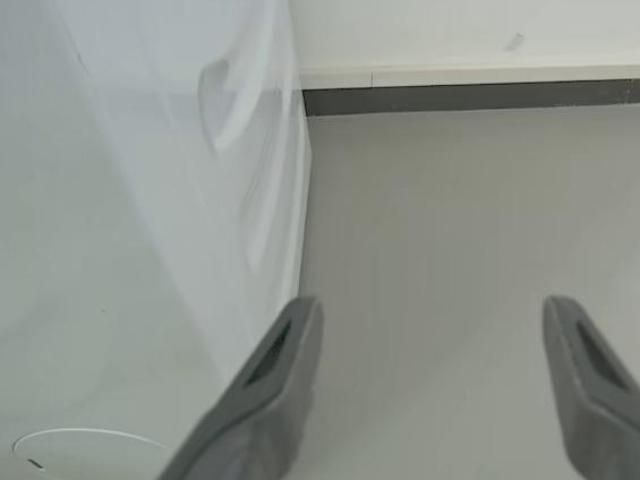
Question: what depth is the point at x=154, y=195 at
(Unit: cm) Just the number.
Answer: 26

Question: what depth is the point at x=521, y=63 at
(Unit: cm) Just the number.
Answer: 81

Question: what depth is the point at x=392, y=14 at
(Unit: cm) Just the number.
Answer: 79

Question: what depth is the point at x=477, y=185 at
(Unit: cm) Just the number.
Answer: 74

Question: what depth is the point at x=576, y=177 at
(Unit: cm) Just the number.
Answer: 73

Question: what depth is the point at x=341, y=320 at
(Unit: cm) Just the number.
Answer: 61

